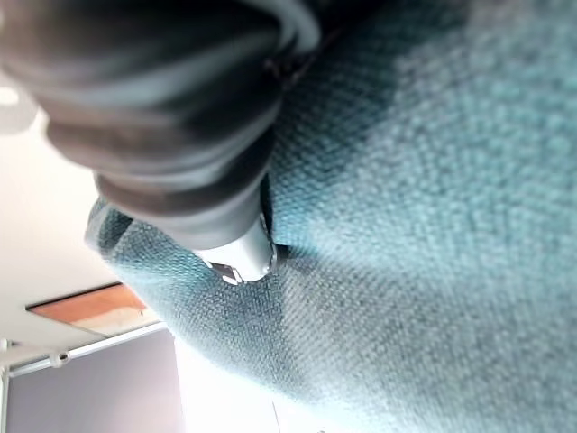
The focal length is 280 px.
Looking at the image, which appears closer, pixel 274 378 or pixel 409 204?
pixel 409 204

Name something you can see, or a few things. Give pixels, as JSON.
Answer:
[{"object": "teal cloth", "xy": [406, 225]}]

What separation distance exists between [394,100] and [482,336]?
67 millimetres

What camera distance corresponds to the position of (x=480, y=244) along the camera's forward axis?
0.069 meters

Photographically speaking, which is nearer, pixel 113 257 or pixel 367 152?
pixel 367 152

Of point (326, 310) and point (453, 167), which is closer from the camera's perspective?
point (453, 167)

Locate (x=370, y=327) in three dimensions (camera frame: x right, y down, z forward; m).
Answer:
(0.031, 0.031, 0.092)

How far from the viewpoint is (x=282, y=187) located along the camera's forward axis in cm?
8.7

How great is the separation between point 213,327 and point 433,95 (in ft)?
0.357

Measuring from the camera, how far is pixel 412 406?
9.7 cm

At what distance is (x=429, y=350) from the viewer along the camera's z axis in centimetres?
8.8

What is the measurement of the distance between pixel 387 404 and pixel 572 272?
2.72 inches

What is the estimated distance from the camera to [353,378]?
0.330ft

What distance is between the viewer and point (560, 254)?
0.065 metres

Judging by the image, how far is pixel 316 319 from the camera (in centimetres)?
9.9

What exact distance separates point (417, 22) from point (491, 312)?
72 millimetres

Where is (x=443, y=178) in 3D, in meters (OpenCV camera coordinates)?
(0.040, -0.013, 0.068)

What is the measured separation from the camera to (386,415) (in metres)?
0.101
